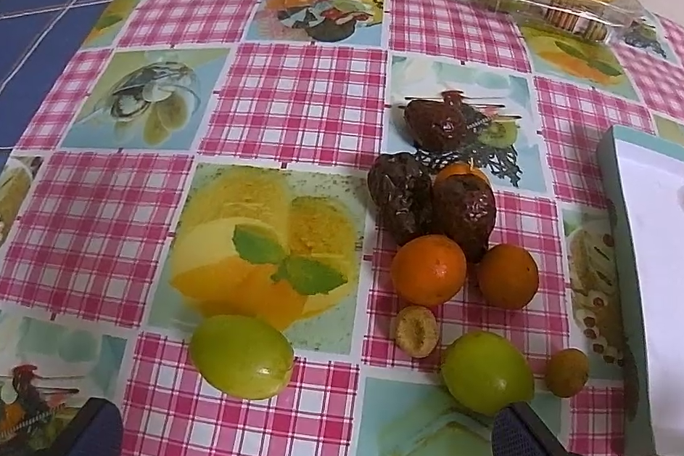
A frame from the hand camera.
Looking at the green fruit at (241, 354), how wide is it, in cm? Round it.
5 cm

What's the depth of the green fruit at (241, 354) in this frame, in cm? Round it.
20 cm

